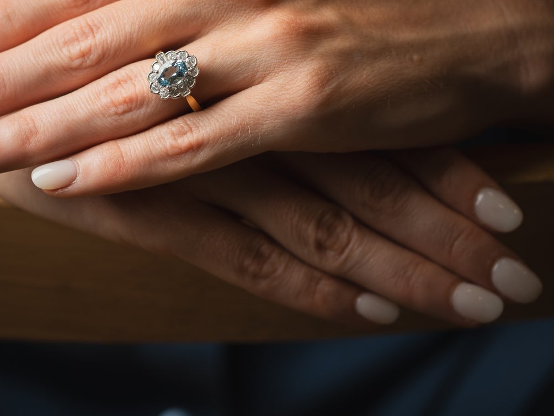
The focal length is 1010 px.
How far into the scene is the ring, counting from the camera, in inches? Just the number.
9.8
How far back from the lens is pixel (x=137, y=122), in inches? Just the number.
10.0
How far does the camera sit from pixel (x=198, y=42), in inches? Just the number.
10.2
